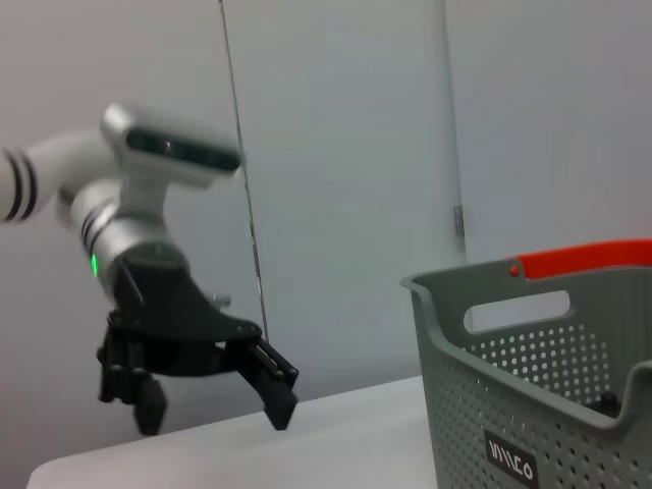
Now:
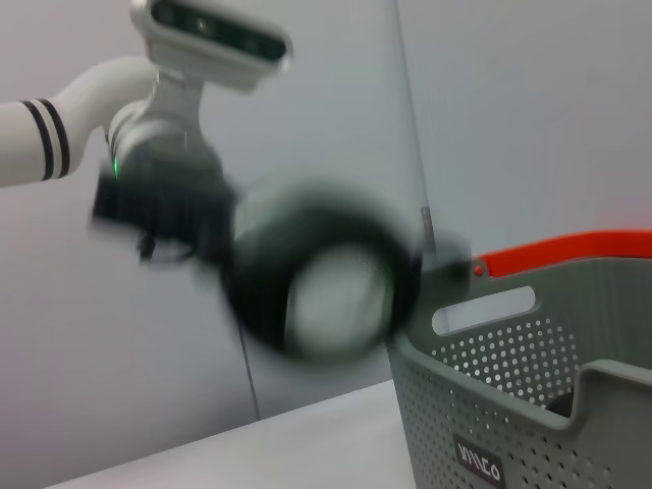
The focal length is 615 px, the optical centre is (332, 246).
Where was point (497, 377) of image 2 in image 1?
[526, 380]
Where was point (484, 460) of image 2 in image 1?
[516, 459]
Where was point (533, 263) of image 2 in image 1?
[570, 267]
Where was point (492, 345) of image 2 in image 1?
[523, 348]
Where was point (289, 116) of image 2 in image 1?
[328, 106]
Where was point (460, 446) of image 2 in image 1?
[491, 443]
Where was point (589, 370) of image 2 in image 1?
[643, 369]
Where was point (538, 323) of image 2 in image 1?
[571, 329]
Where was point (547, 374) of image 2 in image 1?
[576, 381]
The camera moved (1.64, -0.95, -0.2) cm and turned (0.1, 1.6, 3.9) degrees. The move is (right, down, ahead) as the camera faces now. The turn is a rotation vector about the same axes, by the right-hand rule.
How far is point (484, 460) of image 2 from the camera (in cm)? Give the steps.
In image 1: (516, 459)
Lens distortion: small
With the camera's turn undone = (516, 459) rotated by (-0.1, -1.6, -3.9) degrees = (511, 446)
Shift in x = 511 - 484 = 27 px
Pixels from centre = 511 - 332 = 179 px
Depth = (focal length * move right - pixels from centre * move ahead) / shift = (615 * 1.64 - 179 * (-0.2)) / 27 = (1008.6 - (-35.8)) / 27 = 1044.4 / 27 = 38.7 cm
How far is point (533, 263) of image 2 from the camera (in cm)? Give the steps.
In image 1: (570, 267)
Lens distortion: small
With the camera's turn undone = (570, 267) rotated by (-0.1, -1.6, -3.9) degrees = (551, 252)
Shift in x = 551 - 533 = 18 px
Pixels from centre = 551 - 332 = 219 px
Depth = (focal length * move right - pixels from centre * move ahead) / shift = (615 * 1.64 - 219 * (-0.2)) / 18 = (1008.6 - (-43.8)) / 18 = 1052.4 / 18 = 58.5 cm
